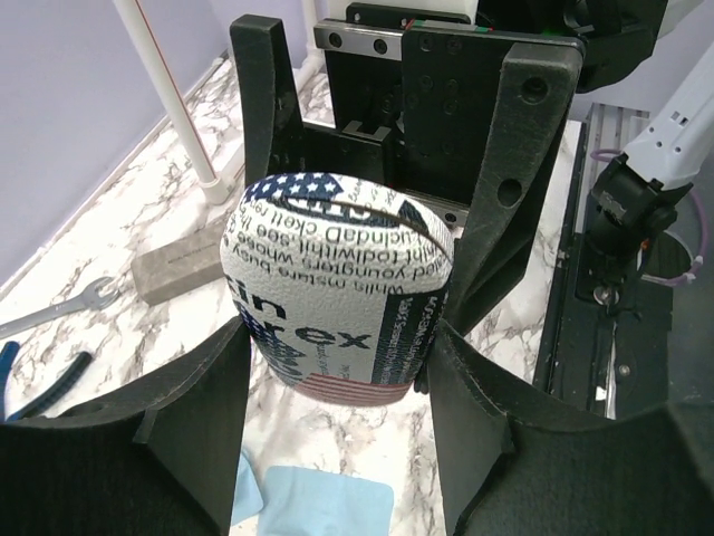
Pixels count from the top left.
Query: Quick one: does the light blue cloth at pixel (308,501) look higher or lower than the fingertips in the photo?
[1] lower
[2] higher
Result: [1]
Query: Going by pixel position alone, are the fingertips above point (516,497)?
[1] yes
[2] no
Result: [1]
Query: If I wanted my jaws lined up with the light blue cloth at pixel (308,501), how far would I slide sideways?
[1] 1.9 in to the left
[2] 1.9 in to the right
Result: [1]
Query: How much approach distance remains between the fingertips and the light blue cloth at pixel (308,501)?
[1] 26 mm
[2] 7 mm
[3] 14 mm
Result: [1]
